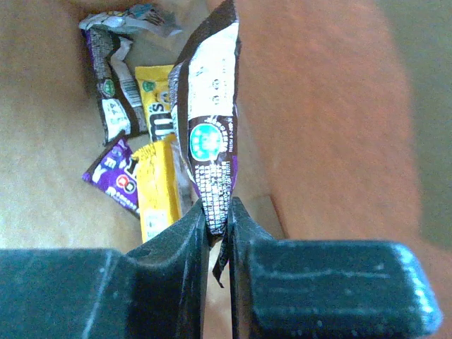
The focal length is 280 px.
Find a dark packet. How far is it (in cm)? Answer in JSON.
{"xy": [203, 79], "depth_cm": 11.9}
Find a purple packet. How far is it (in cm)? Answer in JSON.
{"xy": [111, 173], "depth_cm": 25.3}
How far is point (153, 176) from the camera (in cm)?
25.5
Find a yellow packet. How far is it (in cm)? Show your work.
Position in the image: (159, 203)
Endpoints: (138, 189), (176, 186)
Apparent size = √((176 − 138)² + (189 − 186)²) = 38 px
Physical size ≈ 3.6 cm
Depth = focal length × physical size / apparent size = 280 × 3.6 / 38 = 26.5 cm
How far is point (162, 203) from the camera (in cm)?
25.4
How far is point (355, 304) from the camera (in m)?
0.03
